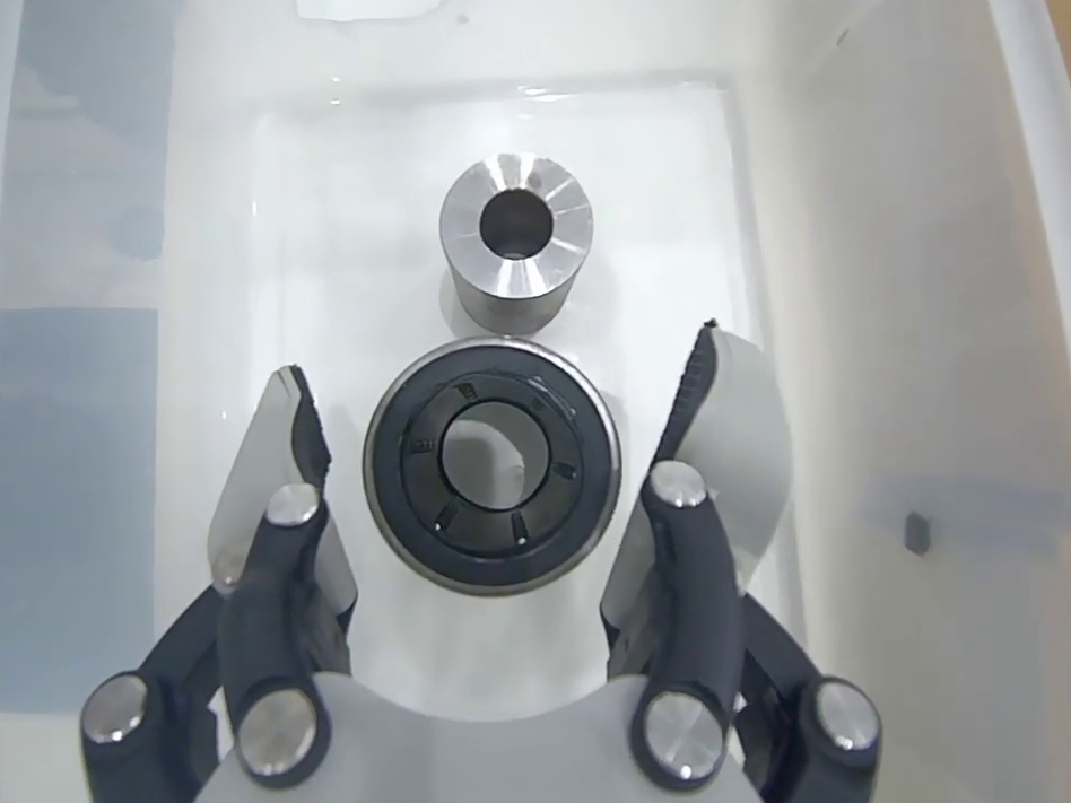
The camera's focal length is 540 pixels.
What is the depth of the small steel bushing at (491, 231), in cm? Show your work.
Actual size ≈ 3.7 cm
Edges: (443, 207), (576, 273)
Apparent size = √((576 - 443)² + (273 - 207)²) = 148 px
Distance from the camera = focal length × actual size / apparent size = 540 × 3.7 / 148 = 13.5 cm
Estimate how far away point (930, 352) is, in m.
0.12
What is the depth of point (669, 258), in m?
0.18
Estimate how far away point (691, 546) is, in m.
0.08
